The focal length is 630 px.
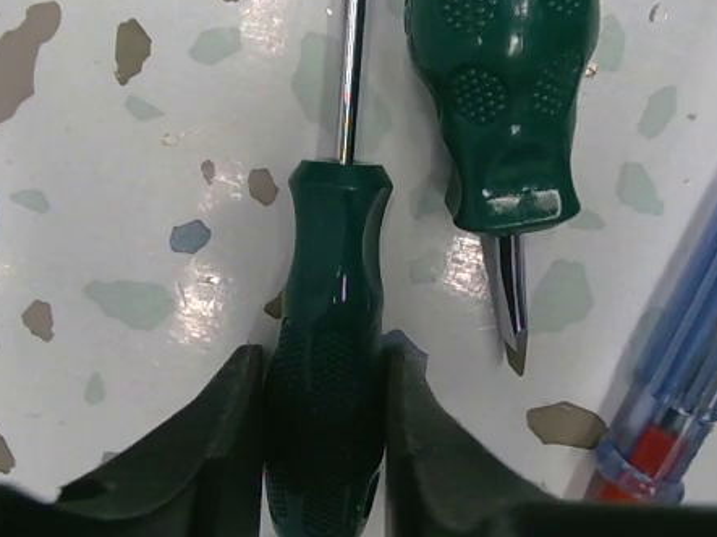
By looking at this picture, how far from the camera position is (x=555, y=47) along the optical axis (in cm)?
10.7

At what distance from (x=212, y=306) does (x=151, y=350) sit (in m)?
0.019

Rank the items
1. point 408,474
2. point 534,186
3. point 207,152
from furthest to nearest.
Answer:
point 207,152, point 534,186, point 408,474

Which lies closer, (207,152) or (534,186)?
(534,186)

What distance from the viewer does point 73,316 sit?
150mm

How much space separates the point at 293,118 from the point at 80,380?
0.271 feet

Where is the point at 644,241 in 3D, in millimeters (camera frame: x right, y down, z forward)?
(66, -6, 143)

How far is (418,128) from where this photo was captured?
5.38 inches

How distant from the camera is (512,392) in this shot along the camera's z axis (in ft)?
0.505

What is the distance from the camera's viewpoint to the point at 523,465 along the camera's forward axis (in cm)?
16.0

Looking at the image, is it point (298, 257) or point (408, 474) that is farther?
point (298, 257)

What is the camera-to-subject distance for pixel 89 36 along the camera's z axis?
0.433ft

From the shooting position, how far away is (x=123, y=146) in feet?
0.454

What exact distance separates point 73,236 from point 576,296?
11.7 centimetres

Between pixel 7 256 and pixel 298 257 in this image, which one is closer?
pixel 298 257

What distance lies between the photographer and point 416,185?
0.460ft

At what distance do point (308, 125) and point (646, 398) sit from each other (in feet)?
0.324

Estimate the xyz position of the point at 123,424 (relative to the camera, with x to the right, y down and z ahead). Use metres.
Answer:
(-0.058, 0.039, 0.157)

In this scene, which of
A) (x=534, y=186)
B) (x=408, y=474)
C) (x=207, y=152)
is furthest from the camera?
(x=207, y=152)

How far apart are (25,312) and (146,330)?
2.9 cm

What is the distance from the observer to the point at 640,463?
144 mm

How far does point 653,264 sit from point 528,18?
0.230ft

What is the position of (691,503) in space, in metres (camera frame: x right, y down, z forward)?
(0.018, 0.012, 0.033)
